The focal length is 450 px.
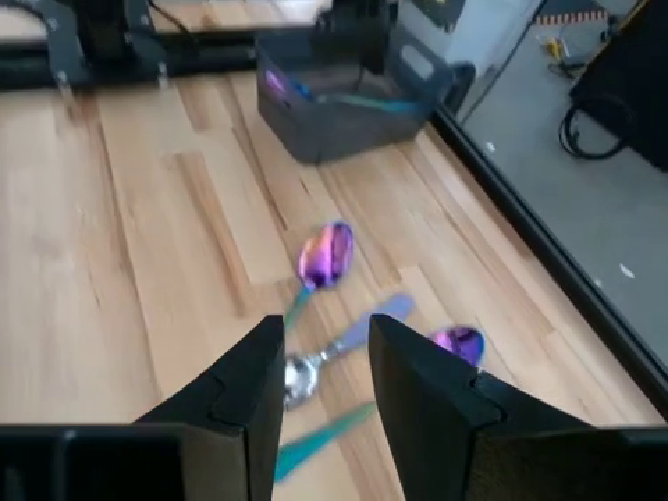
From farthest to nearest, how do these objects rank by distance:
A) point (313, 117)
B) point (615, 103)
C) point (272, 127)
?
point (615, 103) → point (272, 127) → point (313, 117)

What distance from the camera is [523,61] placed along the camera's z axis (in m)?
2.587

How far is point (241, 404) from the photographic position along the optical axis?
0.062 meters

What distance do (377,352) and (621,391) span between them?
0.405 metres

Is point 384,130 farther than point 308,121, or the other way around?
point 384,130

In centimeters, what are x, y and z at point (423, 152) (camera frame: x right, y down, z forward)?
(10.6, -11.7, 55.3)

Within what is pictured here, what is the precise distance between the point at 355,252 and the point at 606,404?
0.813 ft

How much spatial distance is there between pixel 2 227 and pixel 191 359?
0.208 m

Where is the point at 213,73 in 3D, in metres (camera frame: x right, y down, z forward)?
(-0.152, -0.223, 0.553)

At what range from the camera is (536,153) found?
2076 millimetres

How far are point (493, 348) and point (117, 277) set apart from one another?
32.9cm

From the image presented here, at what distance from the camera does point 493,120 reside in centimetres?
217.4

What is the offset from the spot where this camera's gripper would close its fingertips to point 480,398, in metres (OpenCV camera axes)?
(0.021, 0.003, -0.042)

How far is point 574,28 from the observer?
9.633 feet

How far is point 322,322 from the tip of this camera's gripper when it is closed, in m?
0.276

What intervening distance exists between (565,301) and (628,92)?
2.072m

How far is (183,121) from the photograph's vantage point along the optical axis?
49.1cm

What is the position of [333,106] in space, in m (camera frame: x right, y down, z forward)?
(-0.002, -0.142, 0.445)

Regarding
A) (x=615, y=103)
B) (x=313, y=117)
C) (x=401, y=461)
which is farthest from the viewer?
(x=615, y=103)

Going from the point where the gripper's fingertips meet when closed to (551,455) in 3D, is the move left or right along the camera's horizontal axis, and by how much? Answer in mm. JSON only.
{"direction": "right", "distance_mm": 23}

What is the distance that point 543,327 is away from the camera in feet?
1.426

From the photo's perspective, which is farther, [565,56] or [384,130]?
[565,56]

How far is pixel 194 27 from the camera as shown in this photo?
603 mm

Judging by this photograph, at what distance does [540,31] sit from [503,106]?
0.932 metres

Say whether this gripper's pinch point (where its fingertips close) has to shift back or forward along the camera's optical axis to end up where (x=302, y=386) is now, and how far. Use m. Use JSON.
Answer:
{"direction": "forward", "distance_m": 0.228}

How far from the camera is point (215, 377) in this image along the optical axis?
0.070m

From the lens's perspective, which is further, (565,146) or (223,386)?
(565,146)
